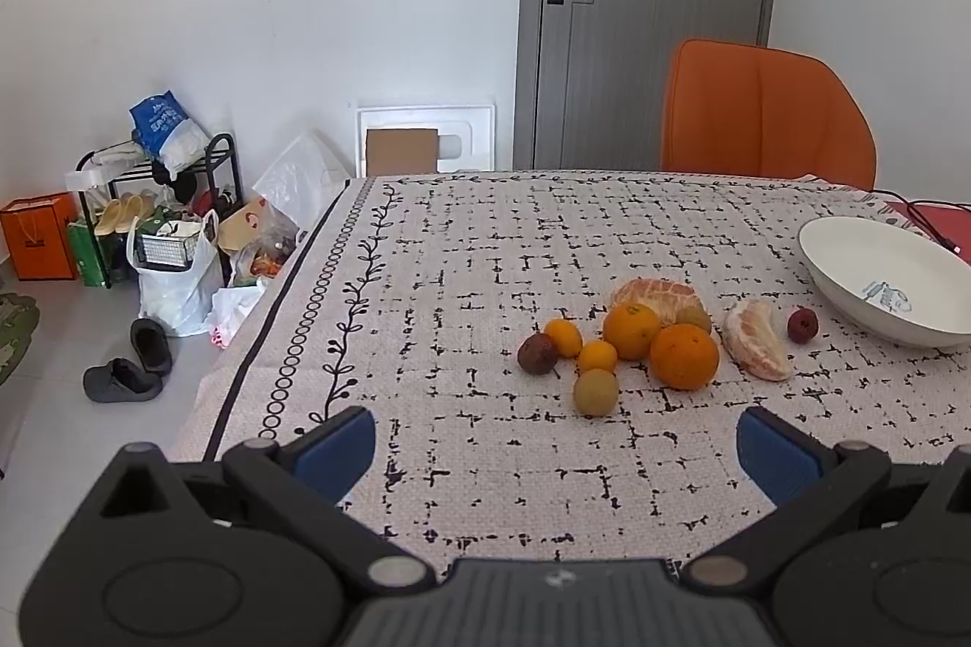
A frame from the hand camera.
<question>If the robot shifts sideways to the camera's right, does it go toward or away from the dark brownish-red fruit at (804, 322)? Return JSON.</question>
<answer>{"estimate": "toward"}</answer>
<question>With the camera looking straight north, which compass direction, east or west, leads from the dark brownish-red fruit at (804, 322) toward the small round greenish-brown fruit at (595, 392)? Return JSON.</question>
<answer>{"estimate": "west"}</answer>
